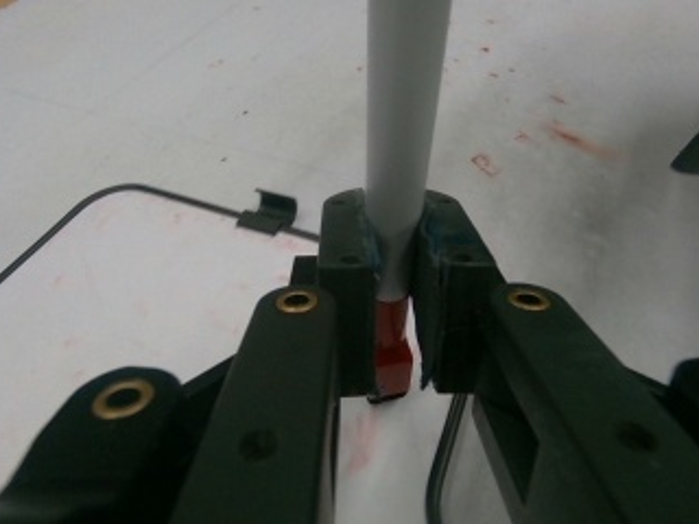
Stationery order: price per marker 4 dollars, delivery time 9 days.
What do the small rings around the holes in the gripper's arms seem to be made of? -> They seem to be made of a brass-coloured metal.
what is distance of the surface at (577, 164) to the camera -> About 7.9 inches.
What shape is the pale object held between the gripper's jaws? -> It is a long, straight cylinder.
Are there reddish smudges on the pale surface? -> Yes, there are.
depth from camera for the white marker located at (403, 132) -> About 3.2 inches.
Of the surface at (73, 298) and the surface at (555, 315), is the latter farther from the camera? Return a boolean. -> False
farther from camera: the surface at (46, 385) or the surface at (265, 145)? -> The surface at (265, 145).
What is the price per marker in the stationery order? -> The price per marker is 4 dollars.
